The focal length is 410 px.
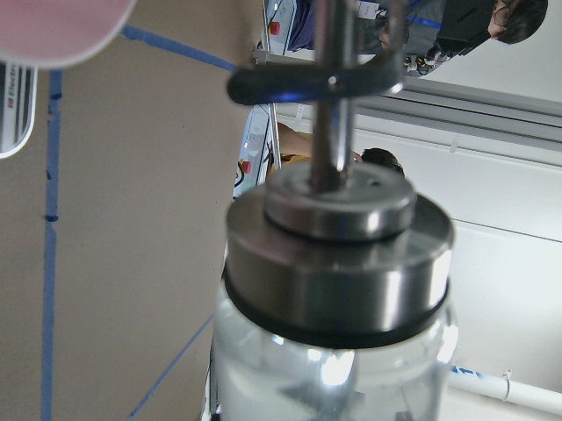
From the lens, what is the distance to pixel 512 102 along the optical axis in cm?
52.3

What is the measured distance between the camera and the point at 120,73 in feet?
0.993

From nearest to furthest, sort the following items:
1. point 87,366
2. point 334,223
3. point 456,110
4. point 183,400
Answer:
point 334,223
point 87,366
point 456,110
point 183,400

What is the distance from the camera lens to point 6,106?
0.620 ft

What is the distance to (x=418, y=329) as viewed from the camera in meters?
0.183

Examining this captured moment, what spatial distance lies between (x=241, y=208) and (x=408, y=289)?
0.278 feet

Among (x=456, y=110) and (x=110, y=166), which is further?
(x=456, y=110)

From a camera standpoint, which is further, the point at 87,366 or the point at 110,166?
the point at 87,366

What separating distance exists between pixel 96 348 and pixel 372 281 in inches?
11.47

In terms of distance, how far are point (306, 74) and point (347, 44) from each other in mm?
32

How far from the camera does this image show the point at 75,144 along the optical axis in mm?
271

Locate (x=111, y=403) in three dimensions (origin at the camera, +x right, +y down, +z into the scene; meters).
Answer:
(-0.170, 0.194, 0.403)

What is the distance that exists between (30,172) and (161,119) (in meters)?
0.156

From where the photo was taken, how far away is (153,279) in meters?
0.436

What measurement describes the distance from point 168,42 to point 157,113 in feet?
0.206

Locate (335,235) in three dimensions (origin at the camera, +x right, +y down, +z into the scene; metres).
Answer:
(0.022, 0.011, 0.164)

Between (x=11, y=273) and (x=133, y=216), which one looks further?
(x=133, y=216)

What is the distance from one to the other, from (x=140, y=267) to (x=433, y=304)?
0.297m

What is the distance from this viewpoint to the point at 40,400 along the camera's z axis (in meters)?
0.293

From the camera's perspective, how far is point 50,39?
8.7 cm

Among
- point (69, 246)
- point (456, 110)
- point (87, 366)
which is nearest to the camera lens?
point (69, 246)

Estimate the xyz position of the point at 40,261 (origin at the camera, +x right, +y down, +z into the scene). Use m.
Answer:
(-0.156, 0.034, 0.262)

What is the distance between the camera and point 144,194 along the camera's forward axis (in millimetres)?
376
